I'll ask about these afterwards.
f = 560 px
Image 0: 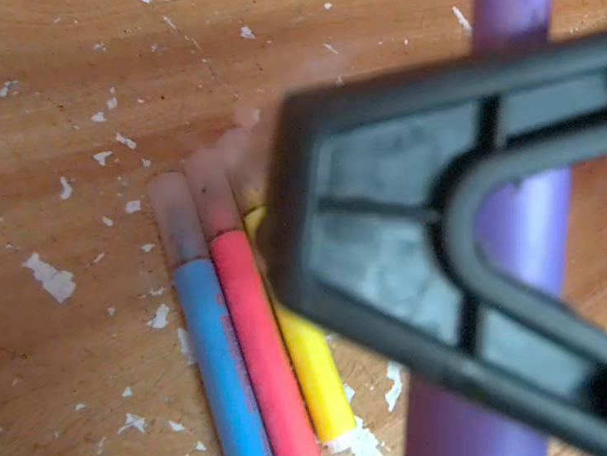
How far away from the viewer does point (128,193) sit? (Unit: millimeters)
251 millimetres.
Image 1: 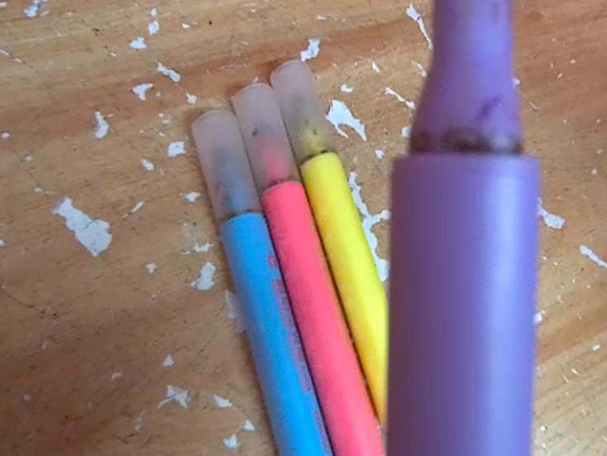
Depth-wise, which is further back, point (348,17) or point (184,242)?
Point (348,17).
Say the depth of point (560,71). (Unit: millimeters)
252 millimetres.
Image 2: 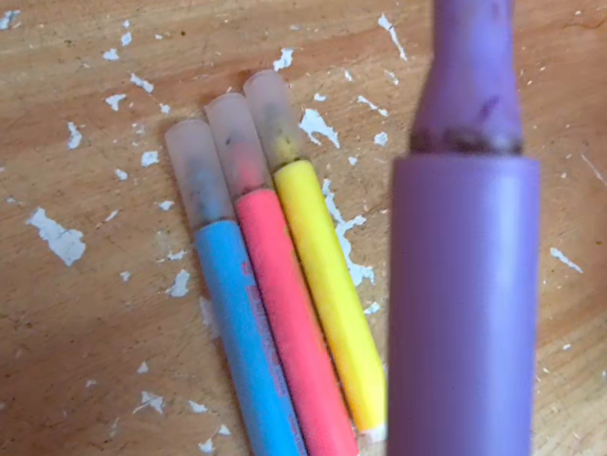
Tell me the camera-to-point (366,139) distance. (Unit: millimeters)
237 millimetres.
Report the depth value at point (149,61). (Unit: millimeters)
227 millimetres.
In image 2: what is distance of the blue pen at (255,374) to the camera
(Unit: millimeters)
193 millimetres.
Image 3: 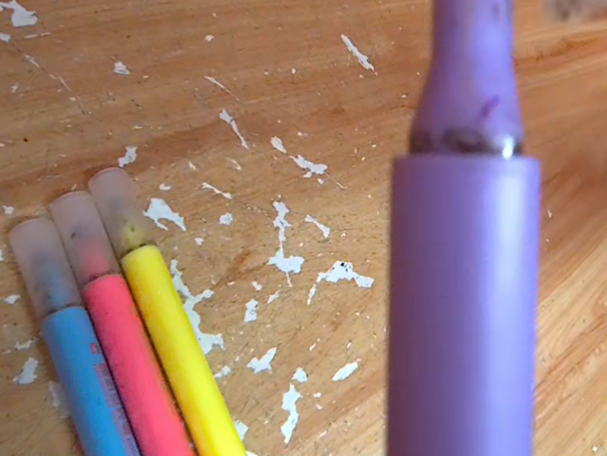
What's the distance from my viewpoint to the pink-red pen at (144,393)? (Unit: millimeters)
235 millimetres.
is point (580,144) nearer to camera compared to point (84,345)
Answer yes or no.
No.
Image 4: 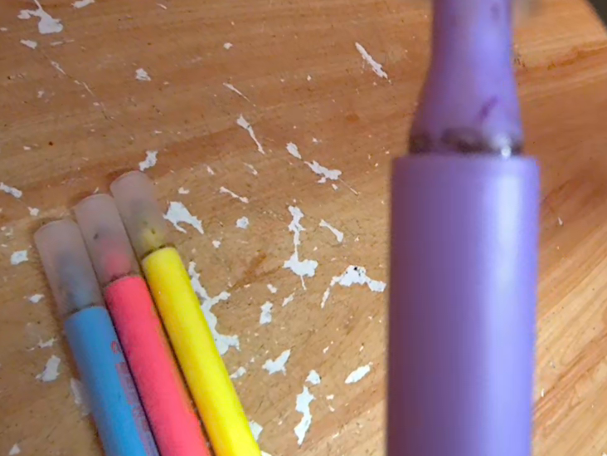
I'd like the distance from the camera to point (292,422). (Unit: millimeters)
262 millimetres.
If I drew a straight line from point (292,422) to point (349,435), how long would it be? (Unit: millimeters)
28 millimetres.
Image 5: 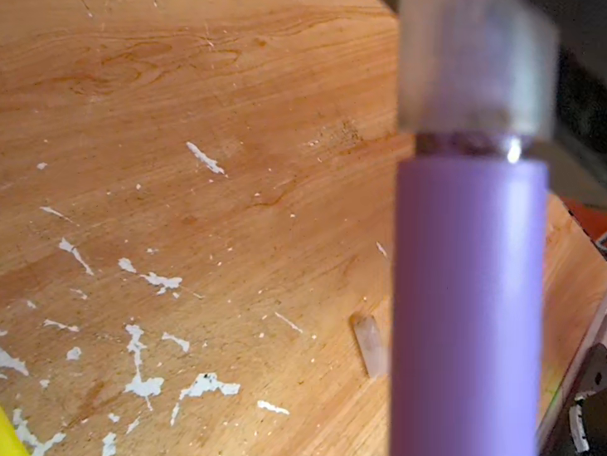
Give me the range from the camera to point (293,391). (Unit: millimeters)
336 millimetres.
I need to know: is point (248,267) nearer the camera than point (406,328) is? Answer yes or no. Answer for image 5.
No.
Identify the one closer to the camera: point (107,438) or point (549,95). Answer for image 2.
Point (107,438).
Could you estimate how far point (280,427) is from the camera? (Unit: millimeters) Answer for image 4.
259 millimetres.
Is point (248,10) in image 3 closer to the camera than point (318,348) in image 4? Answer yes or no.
No.
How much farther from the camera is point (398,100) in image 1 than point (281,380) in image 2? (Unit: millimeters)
37 millimetres.
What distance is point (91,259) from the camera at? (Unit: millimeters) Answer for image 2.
206 millimetres.
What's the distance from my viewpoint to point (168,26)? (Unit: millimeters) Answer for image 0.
280 millimetres.
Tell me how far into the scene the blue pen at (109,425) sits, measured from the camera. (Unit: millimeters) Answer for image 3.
227 millimetres.
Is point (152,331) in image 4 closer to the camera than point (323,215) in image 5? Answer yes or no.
Yes.
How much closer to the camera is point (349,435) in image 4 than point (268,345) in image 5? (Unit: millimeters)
78 millimetres.
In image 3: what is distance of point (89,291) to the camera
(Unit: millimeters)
245 millimetres.
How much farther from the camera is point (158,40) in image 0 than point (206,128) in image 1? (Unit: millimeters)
68 millimetres.
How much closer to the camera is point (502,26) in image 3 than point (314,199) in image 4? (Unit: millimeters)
262 millimetres.
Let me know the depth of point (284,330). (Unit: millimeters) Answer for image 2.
200 millimetres.
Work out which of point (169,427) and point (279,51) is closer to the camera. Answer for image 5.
Point (169,427).
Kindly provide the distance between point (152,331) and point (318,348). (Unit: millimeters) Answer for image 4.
75 millimetres.
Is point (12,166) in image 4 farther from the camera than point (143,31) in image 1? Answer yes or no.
Yes.
